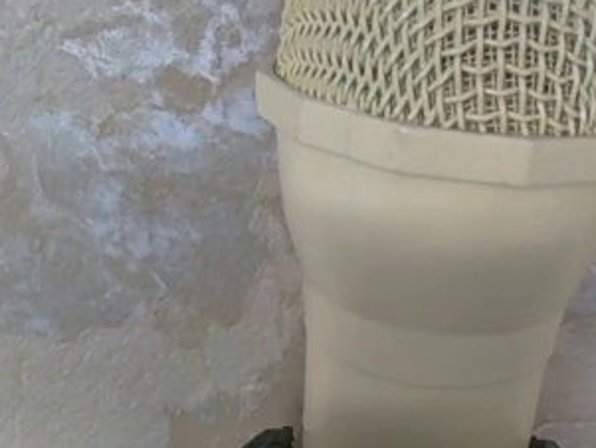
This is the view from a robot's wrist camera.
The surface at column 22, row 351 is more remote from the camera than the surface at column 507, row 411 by 1.8 in.
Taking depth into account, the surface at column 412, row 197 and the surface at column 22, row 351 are 3.7 in apart.
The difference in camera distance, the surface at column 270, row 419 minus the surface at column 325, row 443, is 1.4 in.
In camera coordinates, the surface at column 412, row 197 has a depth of 3.6 in.
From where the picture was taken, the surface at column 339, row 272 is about 4.0 in away.
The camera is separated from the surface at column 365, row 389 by 4.3 in.
